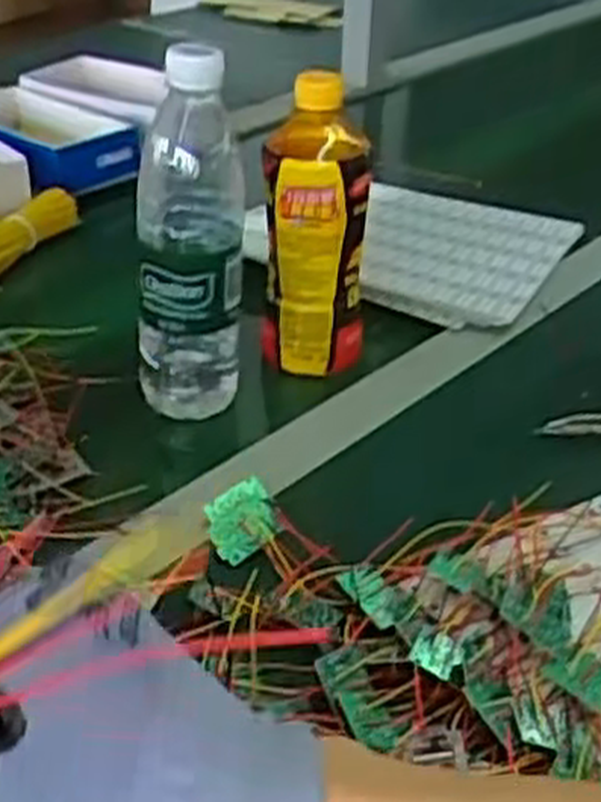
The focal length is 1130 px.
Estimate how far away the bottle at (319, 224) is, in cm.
74.2
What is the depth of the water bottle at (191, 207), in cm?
68.6
